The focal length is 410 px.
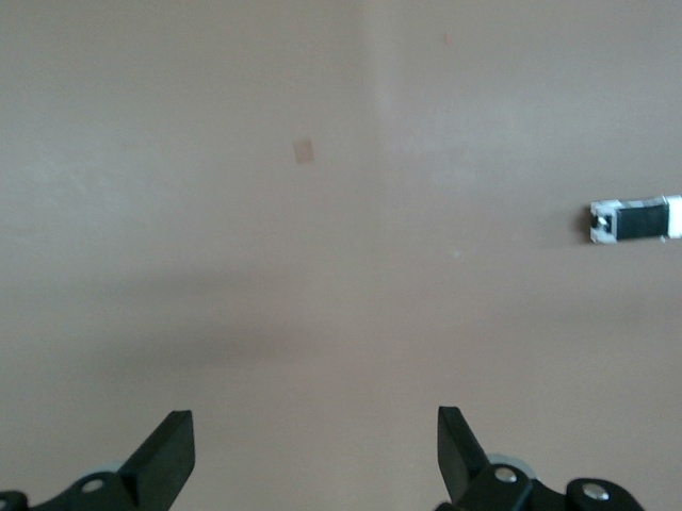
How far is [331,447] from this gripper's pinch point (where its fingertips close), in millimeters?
486

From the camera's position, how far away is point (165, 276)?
56.1 centimetres

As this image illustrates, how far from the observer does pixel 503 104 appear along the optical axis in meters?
0.534

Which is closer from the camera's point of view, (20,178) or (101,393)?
(20,178)

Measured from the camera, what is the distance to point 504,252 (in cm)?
56.3

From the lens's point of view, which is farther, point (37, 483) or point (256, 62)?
point (37, 483)

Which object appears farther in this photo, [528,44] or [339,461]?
[339,461]

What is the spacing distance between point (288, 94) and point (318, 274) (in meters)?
0.237

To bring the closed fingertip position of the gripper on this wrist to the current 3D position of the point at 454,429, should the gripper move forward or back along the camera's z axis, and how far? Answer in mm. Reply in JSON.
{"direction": "back", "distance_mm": 35}

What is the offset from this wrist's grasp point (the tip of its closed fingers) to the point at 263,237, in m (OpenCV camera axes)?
(-0.098, -0.092, 0.390)

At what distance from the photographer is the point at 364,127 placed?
53.5cm

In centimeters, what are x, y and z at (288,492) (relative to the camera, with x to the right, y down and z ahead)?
(-8.4, 34.7, 61.1)

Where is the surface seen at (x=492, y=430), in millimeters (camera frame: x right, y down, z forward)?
(218, 250, 602)

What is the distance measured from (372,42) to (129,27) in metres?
0.305

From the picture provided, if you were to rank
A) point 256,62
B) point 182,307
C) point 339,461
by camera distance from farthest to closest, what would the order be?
point 339,461 > point 182,307 > point 256,62

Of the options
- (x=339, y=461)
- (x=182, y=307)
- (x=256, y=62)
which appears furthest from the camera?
(x=339, y=461)

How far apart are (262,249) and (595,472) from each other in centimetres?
59.2

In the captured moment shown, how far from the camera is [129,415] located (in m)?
0.589

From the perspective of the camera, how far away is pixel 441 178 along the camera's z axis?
0.547 metres

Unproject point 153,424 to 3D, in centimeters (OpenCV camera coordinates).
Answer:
(-27.5, 23.7, 59.2)

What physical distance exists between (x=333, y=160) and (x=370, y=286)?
177 mm

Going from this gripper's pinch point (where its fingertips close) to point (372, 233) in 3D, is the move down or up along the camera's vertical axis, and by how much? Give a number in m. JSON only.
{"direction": "up", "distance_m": 0.098}

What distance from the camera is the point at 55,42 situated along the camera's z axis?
513 mm

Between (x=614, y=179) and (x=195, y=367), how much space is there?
0.631 m

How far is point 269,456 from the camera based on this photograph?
0.602m

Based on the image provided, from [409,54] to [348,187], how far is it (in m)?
0.185

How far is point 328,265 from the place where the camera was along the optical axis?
1.842ft
